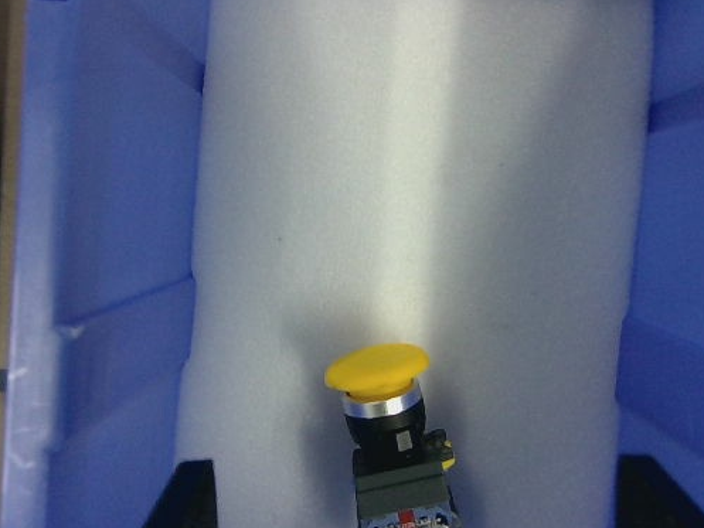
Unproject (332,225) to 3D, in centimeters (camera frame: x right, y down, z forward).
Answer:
(-0.8, -1.5, 26.1)

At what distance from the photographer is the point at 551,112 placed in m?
0.26

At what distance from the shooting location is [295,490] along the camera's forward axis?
0.27 m

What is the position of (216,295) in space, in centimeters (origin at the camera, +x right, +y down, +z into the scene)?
(-5.4, 1.2, 26.4)

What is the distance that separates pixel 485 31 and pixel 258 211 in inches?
4.49

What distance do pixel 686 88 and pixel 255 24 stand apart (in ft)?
0.53

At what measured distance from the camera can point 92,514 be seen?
0.19 meters

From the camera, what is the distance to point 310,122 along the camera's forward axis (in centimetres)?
25.9

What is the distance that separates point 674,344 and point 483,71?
123 mm

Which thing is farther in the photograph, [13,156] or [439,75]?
[13,156]

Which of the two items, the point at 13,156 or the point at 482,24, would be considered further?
the point at 13,156

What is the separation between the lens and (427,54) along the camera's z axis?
0.26 m

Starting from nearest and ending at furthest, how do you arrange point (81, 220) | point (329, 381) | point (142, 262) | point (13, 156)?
point (81, 220)
point (142, 262)
point (329, 381)
point (13, 156)

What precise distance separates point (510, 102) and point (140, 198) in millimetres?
145

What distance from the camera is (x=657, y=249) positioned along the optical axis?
0.792ft

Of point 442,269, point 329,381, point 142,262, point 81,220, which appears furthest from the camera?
point 442,269

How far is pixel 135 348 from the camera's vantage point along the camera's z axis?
0.21m

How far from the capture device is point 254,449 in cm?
26.9

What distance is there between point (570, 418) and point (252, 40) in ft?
0.64

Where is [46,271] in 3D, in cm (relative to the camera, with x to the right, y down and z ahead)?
(-7.0, 0.2, 15.3)

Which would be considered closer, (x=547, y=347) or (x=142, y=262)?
(x=142, y=262)

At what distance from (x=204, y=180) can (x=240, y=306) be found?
0.05 metres

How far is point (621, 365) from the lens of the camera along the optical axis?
259 mm
